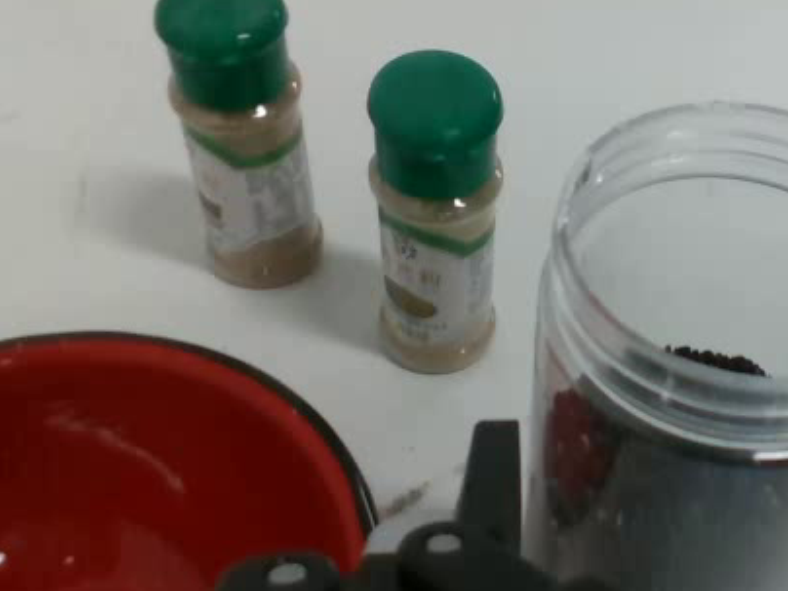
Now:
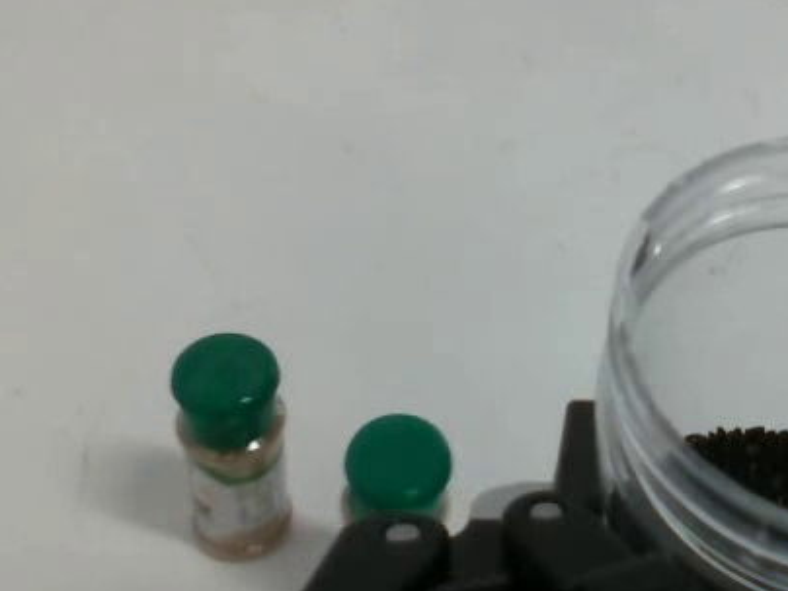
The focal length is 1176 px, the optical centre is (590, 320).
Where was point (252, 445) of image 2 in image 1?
[260, 111]
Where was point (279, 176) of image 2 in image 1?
out of view
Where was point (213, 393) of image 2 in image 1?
[205, 29]
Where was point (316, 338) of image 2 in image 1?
[351, 66]
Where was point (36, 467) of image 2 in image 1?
[26, 190]
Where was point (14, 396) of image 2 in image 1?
[4, 121]
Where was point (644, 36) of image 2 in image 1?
out of view
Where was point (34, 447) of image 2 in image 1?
[25, 171]
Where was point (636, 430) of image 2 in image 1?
moved
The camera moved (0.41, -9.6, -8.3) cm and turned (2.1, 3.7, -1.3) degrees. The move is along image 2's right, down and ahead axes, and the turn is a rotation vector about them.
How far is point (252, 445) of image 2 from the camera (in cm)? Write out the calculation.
Same point in image 1: (260, 111)
Lens distortion: small
Corrected for the turn = (260, 111) rotated by (-2.1, -3.7, 1.3) degrees = (183, 143)
Shift in y = 143 - 445 = -302 px
Pixels from centre = 143 - 320 = -177 px
Depth = (focal length × move down - pixels from centre × move ahead) / shift = (1176 × (-9.6) - (-177) × (-8.3)) / (-302) = (-11289.6 - 1469.1) / (-302) = -12758.7 / (-302) = 42.2 cm
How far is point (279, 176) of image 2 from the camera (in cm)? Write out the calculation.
Same point in image 1: out of view, so can't triangulate
Depth ≈ 62.6 cm
